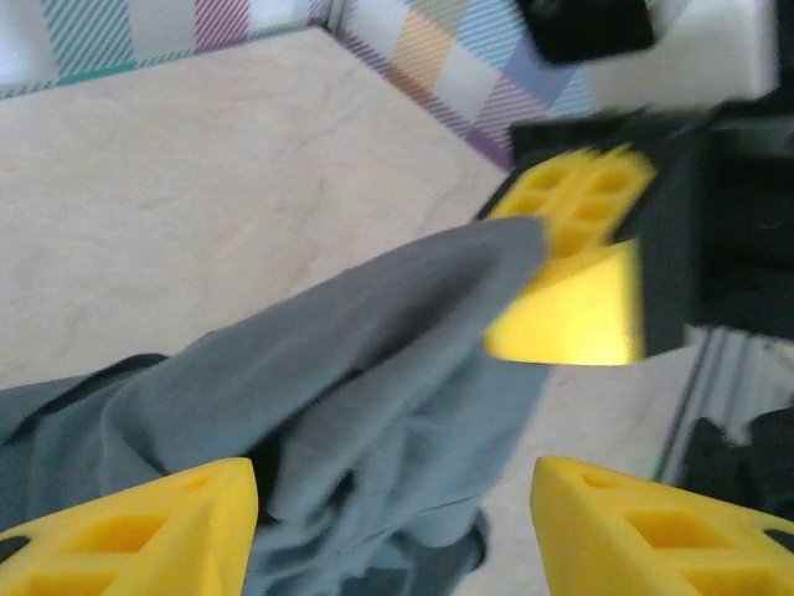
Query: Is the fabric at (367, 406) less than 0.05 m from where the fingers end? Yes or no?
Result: Yes.
